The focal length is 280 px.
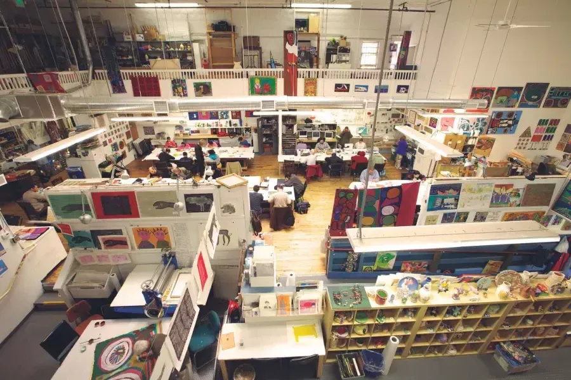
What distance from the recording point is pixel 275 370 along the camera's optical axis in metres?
4.24

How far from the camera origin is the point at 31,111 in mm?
6211

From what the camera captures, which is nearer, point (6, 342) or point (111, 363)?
point (111, 363)

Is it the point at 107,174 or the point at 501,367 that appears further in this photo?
the point at 107,174

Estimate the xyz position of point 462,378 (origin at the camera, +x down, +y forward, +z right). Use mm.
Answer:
(2862, 4172, 2689)

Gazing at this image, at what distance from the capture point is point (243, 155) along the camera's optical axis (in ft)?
34.6

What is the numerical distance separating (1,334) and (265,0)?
1238 centimetres

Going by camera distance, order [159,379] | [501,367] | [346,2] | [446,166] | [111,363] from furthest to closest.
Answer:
[346,2], [446,166], [501,367], [111,363], [159,379]

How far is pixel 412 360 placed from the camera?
443 centimetres

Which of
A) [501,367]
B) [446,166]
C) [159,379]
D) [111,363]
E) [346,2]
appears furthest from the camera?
[346,2]

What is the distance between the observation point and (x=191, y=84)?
1041 cm

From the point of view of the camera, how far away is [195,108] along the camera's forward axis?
6754mm

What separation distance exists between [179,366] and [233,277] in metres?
2.37

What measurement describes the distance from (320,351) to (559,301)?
3944mm

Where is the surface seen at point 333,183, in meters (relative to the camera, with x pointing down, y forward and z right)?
(-0.22, 9.88, 1.72)

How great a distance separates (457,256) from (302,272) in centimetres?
325

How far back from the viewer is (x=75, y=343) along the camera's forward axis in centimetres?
383

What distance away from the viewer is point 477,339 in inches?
176

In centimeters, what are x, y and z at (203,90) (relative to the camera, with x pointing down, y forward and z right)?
(-381, 1050, -314)

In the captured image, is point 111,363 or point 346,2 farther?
point 346,2

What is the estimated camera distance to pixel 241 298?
168 inches

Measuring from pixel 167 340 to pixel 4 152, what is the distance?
31.0 ft

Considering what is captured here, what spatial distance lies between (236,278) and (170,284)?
1233 mm
